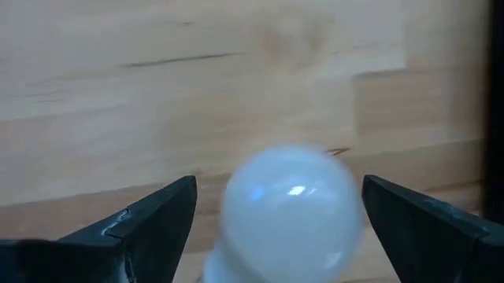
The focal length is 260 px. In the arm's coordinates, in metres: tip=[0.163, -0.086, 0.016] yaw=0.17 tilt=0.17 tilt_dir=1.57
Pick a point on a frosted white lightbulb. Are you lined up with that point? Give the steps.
Frosted white lightbulb: at (290, 212)
Going straight down, the gripper lands at: (274, 167)
Offset right in the picture ≈ 0.007 m
Offset up in the picture ≈ -0.022 m
Picture right, in the arm's axes = (cos(yaw), sin(yaw)) = (cos(0.17), sin(0.17)) = (0.986, 0.169)
Picture up, in the arm's axes = (-sin(yaw), cos(yaw)) = (-0.169, 0.986)
Move = offset right * picture right + offset up * picture up = 0.007 * (0.986, 0.169) + (-0.022) * (-0.169, 0.986) = (0.011, -0.021) m
Target = tip + move = (0.163, -0.086) + (0.011, -0.021) = (0.174, -0.107) m
Distance to move = sqrt(0.011^2 + (-0.021)^2) = 0.024 m
Lined up (within 0.02 m)? 0.024 >= 0.02, so no
